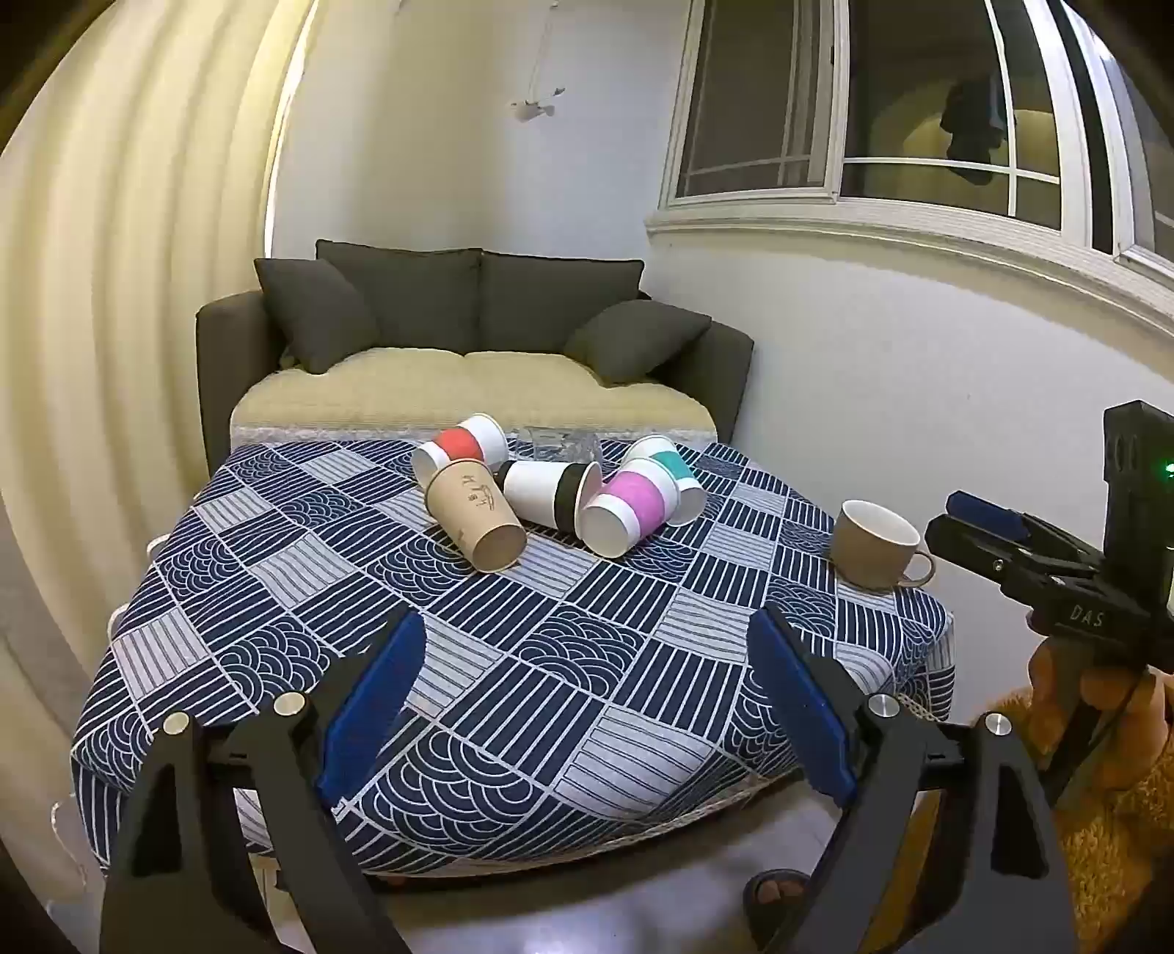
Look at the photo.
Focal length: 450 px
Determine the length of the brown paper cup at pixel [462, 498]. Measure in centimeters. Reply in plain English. In real life, the brown paper cup at pixel [462, 498] is about 10.3 cm long.
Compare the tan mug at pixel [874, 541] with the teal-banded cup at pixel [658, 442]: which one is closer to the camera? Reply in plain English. Checking the tan mug at pixel [874, 541] against the teal-banded cup at pixel [658, 442], the one with less depth is the tan mug.
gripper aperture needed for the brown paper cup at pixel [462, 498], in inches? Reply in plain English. The width of the brown paper cup at pixel [462, 498] is 2.1 in.
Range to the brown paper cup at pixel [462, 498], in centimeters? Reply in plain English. Measured from the camera, the brown paper cup at pixel [462, 498] is 36.2 cm away.
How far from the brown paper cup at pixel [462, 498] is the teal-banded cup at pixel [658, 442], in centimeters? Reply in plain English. The distance of the teal-banded cup at pixel [658, 442] from the brown paper cup at pixel [462, 498] is about 24.7 cm.
